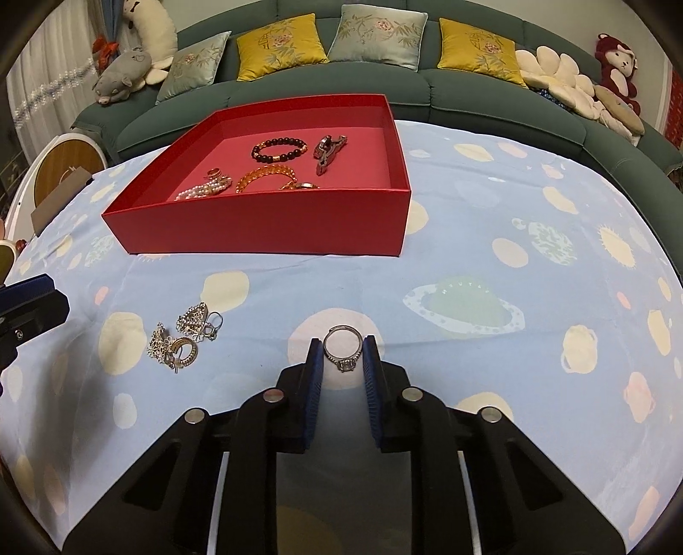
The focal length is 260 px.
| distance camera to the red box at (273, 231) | 15 centimetres |
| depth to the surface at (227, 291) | 15 centimetres |
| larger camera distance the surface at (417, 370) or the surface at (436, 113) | The surface at (436, 113) |
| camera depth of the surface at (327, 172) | 23 centimetres |
